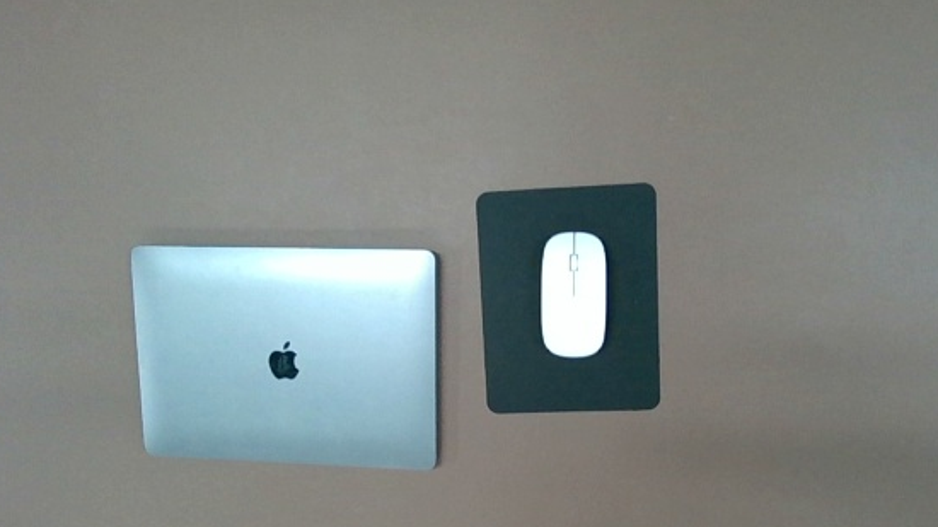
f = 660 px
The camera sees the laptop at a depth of 64.6 cm.
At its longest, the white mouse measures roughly 11.4 cm.
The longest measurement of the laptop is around 30.5 cm.
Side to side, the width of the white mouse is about 5.9 cm.
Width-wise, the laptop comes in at 21.2 cm.
